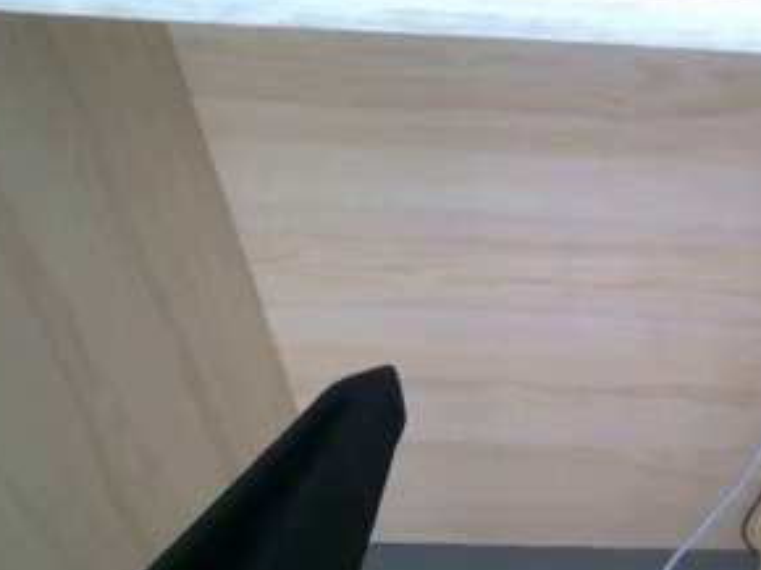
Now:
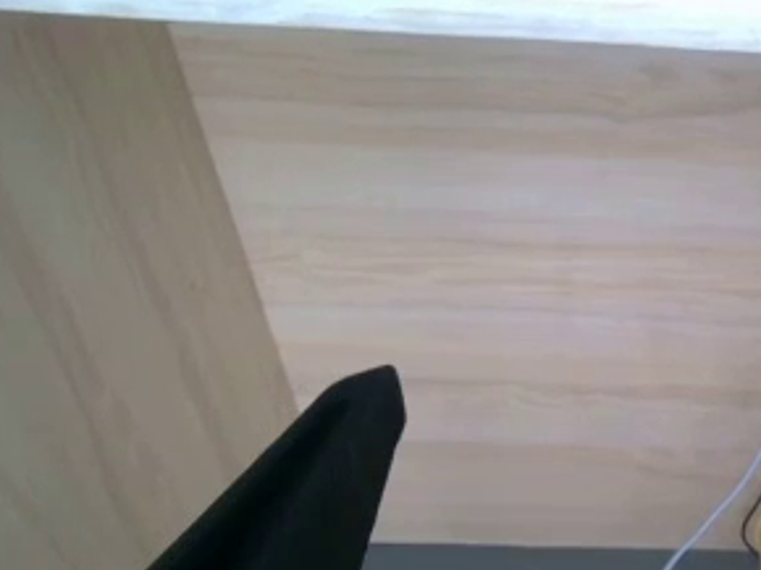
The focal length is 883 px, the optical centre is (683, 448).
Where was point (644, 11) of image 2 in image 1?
[638, 12]
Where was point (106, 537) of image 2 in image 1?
[105, 537]
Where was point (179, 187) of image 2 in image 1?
[179, 187]
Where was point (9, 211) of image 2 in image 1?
[8, 211]
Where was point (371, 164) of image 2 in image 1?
[370, 164]
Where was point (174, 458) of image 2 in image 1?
[174, 458]
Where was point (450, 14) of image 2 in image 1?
[444, 15]
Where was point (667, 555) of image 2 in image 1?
[668, 555]
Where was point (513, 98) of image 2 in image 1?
[512, 98]
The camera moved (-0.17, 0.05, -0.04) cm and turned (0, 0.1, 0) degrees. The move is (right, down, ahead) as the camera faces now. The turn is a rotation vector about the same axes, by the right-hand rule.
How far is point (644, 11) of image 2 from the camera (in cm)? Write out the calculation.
In image 1: (638, 12)
Lens distortion: small
Without the rotation = (638, 12) rotated by (0, -0.1, 0) degrees = (636, 12)
Shift in x = 636 - 644 = -8 px, too small to triangulate
Estimated depth ≈ 23.5 cm
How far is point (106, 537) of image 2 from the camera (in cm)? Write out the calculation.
In image 1: (105, 537)
Lens distortion: small
Without the rotation = (105, 537) rotated by (0, -0.1, 0) degrees = (103, 537)
Shift in x = 103 - 106 = -3 px, too small to triangulate
Estimated depth ≈ 66.4 cm
